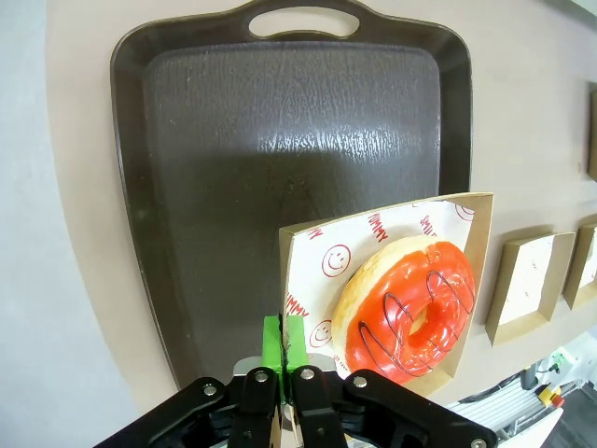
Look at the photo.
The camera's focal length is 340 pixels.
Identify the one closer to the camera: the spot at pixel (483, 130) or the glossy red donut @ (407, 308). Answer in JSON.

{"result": "glossy red donut @ (407, 308)"}

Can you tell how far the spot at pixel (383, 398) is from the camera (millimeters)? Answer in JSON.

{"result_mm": 85}

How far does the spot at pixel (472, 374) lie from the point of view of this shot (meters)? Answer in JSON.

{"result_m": 0.423}

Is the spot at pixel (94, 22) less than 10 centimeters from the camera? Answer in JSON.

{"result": false}

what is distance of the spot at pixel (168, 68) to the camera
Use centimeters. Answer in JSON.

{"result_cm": 22.3}

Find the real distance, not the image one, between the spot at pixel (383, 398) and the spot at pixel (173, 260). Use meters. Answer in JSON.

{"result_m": 0.228}

